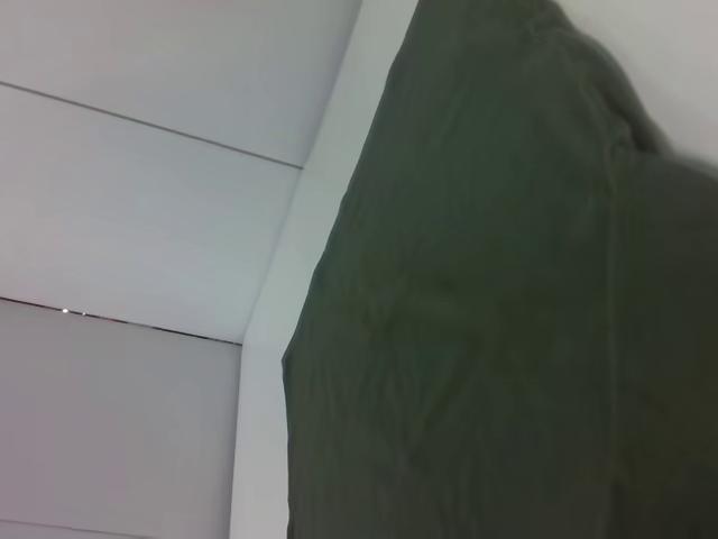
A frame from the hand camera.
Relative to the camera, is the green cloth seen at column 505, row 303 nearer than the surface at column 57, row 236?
Yes
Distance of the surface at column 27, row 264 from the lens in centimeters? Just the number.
109.8
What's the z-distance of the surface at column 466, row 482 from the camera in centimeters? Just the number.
34.0
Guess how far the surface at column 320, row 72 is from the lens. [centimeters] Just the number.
93.7
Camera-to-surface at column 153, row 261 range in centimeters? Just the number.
111.6
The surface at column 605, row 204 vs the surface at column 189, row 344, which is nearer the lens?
surface at column 605, row 204
